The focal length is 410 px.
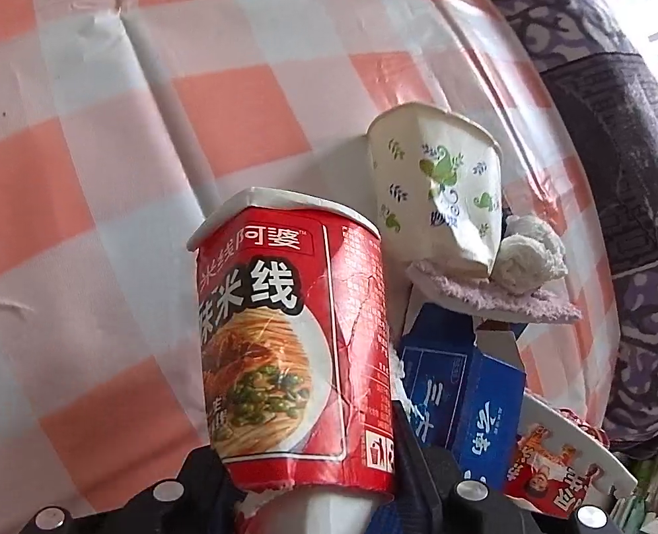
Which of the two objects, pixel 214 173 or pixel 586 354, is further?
pixel 586 354

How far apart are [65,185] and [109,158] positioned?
22mm

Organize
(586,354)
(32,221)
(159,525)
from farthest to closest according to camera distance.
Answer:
(586,354), (32,221), (159,525)

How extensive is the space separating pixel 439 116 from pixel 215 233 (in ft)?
0.46

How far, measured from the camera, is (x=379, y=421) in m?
0.09

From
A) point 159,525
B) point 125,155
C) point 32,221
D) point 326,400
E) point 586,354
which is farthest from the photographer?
point 586,354

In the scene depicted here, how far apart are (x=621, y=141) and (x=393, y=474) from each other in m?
0.48

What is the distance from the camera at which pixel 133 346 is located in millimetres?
143

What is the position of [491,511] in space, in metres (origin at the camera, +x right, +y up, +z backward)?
(0.033, -0.047, -0.065)

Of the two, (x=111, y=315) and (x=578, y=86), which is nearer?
(x=111, y=315)

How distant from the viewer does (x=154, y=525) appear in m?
0.06

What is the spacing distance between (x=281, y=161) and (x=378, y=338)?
0.387ft

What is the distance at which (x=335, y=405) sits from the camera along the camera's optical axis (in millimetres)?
85

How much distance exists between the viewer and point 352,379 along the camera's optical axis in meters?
0.09

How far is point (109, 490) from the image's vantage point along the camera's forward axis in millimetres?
124

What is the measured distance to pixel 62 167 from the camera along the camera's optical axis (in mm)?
139

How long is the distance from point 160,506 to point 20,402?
9.6 cm

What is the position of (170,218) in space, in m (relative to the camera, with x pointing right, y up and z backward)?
(-0.065, 0.021, -0.160)

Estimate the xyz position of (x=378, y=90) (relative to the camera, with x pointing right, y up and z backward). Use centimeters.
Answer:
(3.1, 11.1, -23.6)

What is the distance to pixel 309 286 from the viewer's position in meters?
0.10

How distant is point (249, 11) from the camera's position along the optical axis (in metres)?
0.20

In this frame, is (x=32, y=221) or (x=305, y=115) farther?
(x=305, y=115)
